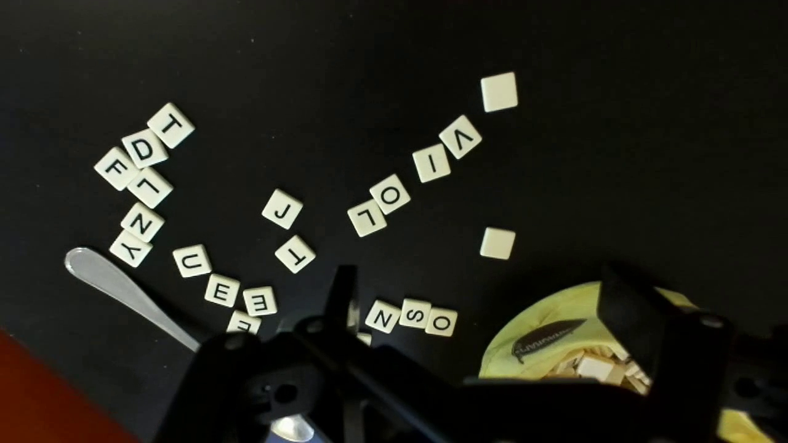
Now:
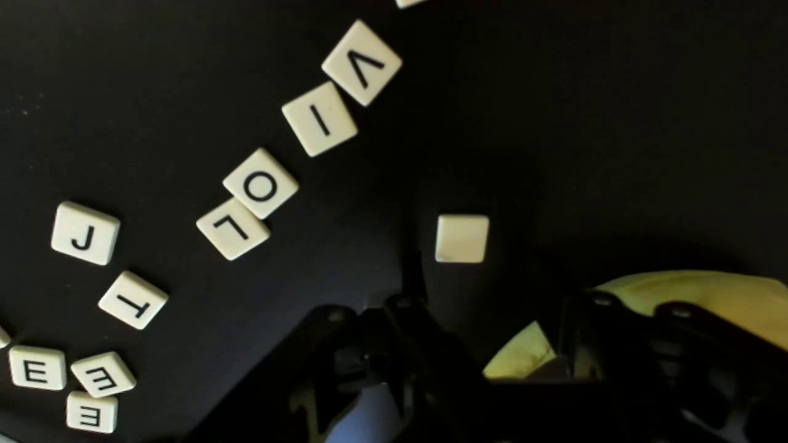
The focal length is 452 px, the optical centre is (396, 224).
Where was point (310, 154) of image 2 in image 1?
[422, 181]
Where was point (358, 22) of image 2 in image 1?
[463, 115]
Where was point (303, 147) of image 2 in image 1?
[419, 176]
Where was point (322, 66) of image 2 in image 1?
[439, 135]
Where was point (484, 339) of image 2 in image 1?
[500, 313]
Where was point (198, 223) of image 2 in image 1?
[349, 211]
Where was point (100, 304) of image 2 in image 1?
[276, 253]
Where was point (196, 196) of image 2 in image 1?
[350, 196]
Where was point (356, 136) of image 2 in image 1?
[449, 174]
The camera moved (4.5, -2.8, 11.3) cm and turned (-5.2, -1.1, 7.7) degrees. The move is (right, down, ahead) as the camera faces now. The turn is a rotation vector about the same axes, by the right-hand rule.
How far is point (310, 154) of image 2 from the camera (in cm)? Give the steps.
Match in image 1: (422, 181)
Lens distortion: small
With the camera's turn undone = (422, 181) rotated by (5.2, 1.1, -7.7) degrees = (422, 135)
Disparity in x = 422 − 310 = 112 px
Pixels from centre = 422 − 396 = 26 px
Depth = (focal length × move right − pixels from centre × move ahead) / disparity = (452 × 4.5 − 26 × 11.3) / 112 = (2034 − 293.8) / 112 = 1740.2 / 112 = 15.5 cm
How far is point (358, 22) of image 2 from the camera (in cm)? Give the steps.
Match in image 1: (463, 115)
Lens distortion: small
With the camera's turn undone = (463, 115) rotated by (5.2, 1.1, -7.7) degrees = (455, 61)
Disparity in x = 455 − 358 = 97 px
Pixels from centre = 455 − 396 = 59 px
Depth = (focal length × move right − pixels from centre × move ahead) / disparity = (452 × 4.5 − 59 × 11.3) / 97 = (2034 − 666.7) / 97 = 1367.3 / 97 = 14.1 cm
